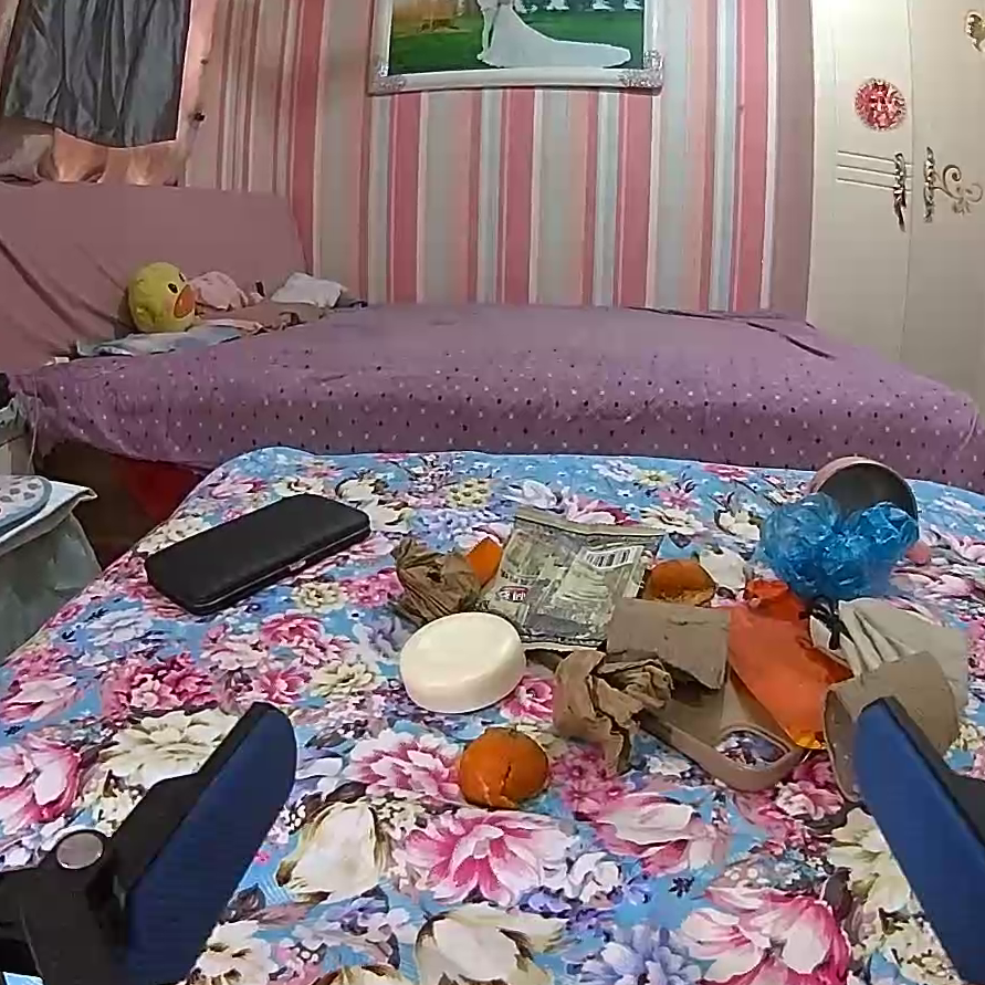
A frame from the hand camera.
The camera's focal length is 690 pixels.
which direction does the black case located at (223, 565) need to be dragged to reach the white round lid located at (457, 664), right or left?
right
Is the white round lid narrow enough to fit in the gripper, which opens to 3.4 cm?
no
